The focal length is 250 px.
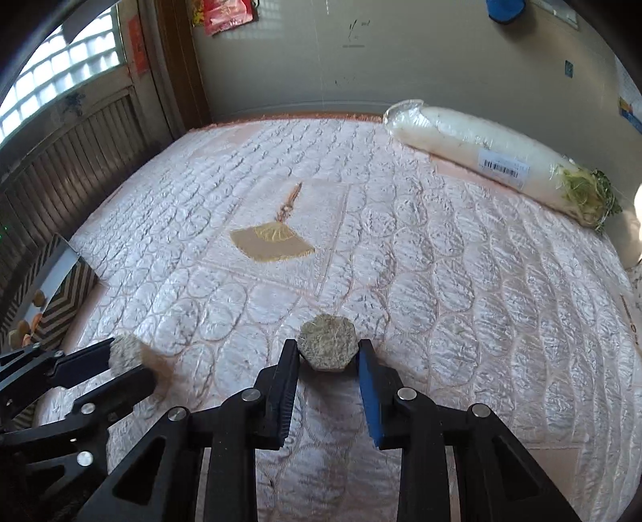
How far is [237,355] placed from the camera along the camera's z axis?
0.431 ft

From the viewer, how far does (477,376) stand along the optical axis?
0.110m

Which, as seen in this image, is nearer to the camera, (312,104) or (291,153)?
(291,153)

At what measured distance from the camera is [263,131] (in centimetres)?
35.6

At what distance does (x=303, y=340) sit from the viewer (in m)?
0.115

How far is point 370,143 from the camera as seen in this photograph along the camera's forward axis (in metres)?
0.288

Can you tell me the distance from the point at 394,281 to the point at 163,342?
0.159m

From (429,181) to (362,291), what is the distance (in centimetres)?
15.9

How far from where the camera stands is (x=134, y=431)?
0.327ft

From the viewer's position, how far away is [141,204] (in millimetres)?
262

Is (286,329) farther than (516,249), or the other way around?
(516,249)

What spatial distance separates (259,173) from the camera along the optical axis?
258mm

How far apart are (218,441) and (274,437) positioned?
0.68 inches

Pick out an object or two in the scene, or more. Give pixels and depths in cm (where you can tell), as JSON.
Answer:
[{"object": "plastic-wrapped white radish", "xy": [481, 157], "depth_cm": 20.2}, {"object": "box", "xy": [64, 297]}]

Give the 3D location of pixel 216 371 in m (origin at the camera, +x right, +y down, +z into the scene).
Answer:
(-0.060, 0.049, 0.126)

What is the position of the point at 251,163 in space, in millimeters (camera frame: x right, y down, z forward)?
(-91, -156, 279)

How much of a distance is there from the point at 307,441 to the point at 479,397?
9.2cm

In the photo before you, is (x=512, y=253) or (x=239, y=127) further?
(x=239, y=127)
